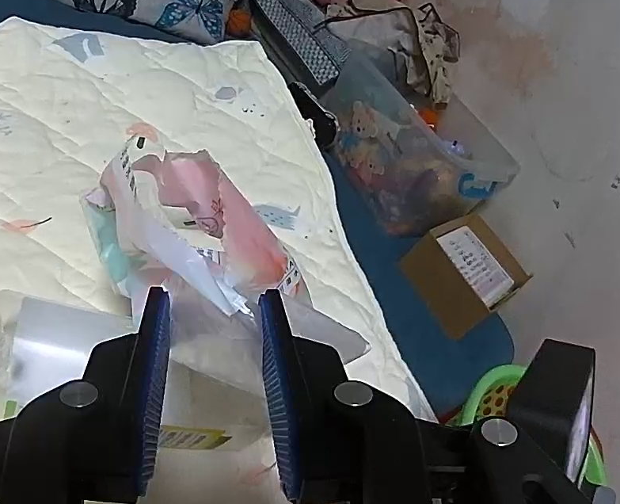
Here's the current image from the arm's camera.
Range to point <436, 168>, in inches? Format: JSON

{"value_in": 37.3}

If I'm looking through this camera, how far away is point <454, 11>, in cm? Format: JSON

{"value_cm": 115.9}

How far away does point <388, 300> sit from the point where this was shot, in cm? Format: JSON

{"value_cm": 90.5}

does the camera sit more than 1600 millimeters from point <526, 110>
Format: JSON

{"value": false}

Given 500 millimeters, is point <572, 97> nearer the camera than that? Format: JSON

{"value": false}

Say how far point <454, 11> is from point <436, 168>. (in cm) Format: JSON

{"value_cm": 52.9}

